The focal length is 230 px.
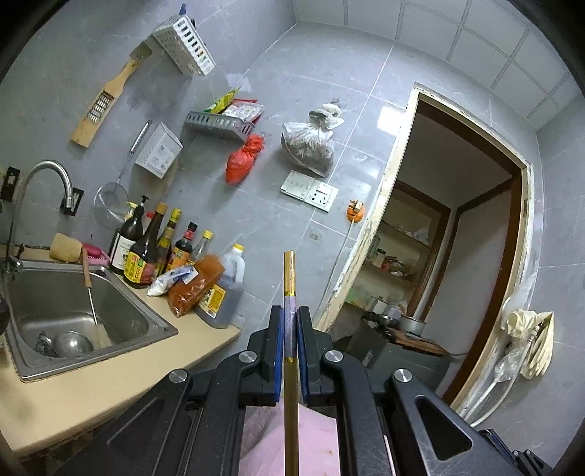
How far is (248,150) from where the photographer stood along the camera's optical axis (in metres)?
0.689

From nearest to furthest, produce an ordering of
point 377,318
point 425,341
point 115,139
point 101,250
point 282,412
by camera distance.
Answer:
point 282,412, point 115,139, point 101,250, point 425,341, point 377,318

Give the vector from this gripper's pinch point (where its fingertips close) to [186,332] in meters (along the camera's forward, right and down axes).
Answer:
(0.378, -0.262, 0.163)

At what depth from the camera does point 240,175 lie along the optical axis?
69.1 centimetres

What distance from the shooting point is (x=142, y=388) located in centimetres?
25.5

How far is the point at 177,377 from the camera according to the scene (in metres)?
0.063

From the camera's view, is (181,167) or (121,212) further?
(181,167)

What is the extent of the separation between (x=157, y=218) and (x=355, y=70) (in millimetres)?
1007

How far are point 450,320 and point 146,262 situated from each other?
1.676m

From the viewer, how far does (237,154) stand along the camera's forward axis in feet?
2.208

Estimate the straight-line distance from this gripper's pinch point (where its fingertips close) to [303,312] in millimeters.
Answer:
18

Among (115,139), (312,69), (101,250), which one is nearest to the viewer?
(115,139)

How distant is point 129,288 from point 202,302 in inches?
9.16

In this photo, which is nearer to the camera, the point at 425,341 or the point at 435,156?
the point at 425,341

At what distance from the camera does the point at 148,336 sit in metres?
0.400

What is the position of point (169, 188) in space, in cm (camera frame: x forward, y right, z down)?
(78.9, -48.3, -26.8)

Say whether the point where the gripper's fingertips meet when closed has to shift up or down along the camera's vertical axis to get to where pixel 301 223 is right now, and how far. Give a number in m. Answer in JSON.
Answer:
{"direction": "up", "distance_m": 0.134}

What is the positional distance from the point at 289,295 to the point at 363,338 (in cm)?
130.5

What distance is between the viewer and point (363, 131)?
69.6 cm

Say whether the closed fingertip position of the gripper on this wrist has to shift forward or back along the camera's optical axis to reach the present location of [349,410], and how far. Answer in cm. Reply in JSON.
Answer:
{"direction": "back", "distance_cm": 7.8}

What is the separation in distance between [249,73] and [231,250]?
33.96 inches

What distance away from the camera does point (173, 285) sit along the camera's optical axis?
1.991 ft

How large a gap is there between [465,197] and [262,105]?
1.859 meters

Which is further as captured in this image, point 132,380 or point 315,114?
point 315,114

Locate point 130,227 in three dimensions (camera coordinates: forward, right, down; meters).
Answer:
(0.570, -0.494, -0.085)

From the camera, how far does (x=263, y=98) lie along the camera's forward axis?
2.524ft

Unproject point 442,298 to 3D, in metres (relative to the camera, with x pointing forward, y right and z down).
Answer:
(1.419, 1.187, 0.339)
